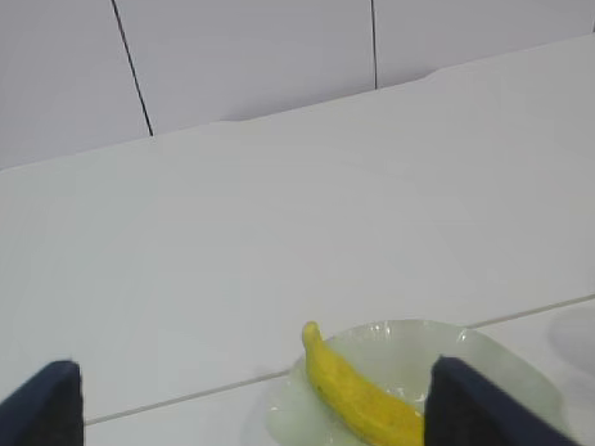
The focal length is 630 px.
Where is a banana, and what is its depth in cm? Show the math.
Pixel: (373, 413)
Edge pixels: (344, 421), (375, 386)
Span in the image = sqrt((375 - 344)^2 + (421 - 386)^2) = 47 px
Physical span: about 3.8 cm
Distance = focal length * physical span / span in the image = 630 * 3.8 / 47 = 50.9 cm
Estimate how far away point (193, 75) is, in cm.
105.0
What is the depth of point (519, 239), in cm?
71.1
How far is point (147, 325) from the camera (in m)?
0.702
